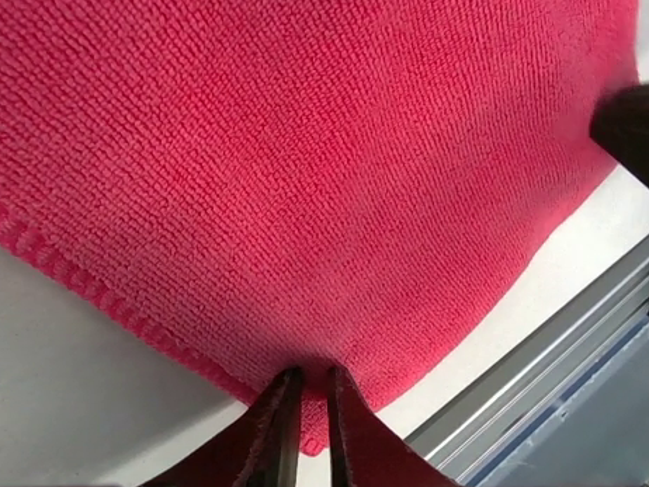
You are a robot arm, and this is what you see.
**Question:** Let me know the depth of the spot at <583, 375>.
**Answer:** ~12.1 inches

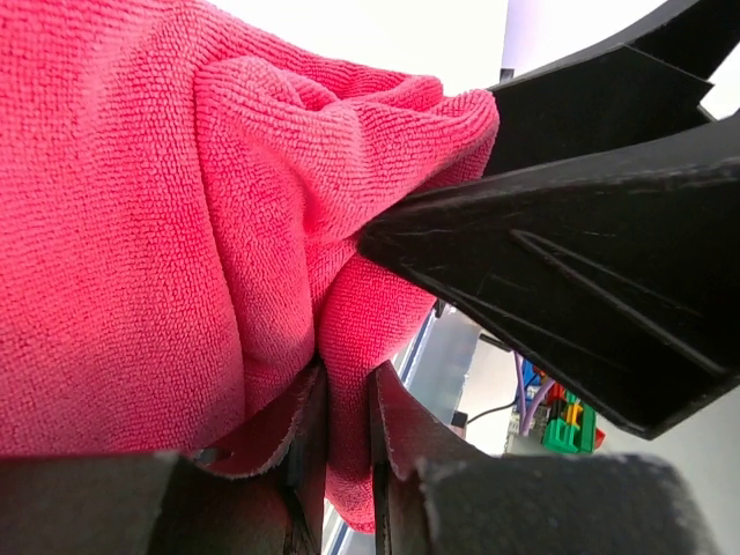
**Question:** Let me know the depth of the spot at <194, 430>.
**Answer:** ~4.3 inches

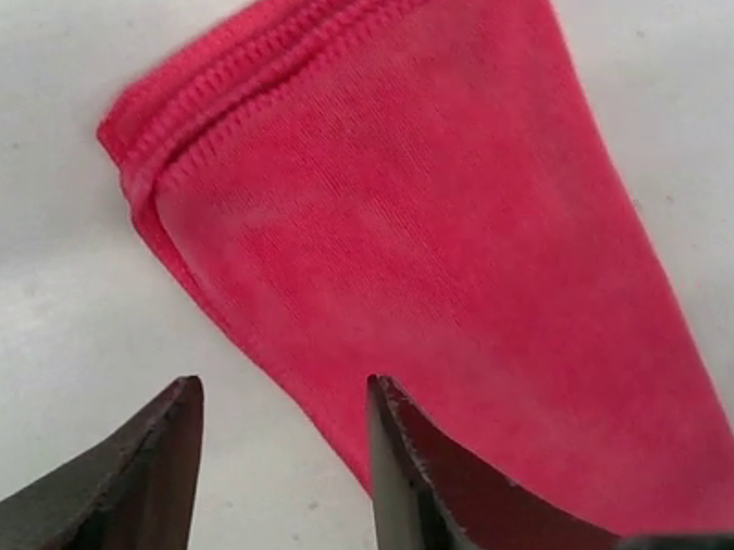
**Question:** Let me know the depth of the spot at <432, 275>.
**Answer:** ~10.0 inches

